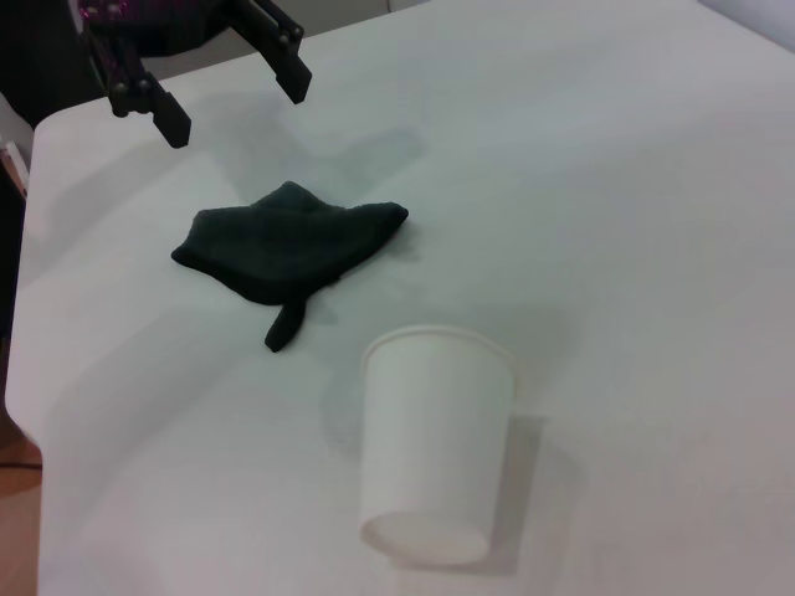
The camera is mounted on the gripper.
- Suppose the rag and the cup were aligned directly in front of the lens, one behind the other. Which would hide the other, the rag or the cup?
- the cup
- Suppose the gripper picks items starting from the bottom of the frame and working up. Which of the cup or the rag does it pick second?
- the rag
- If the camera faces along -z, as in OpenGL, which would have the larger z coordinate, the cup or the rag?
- the cup
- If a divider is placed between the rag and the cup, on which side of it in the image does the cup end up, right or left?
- right
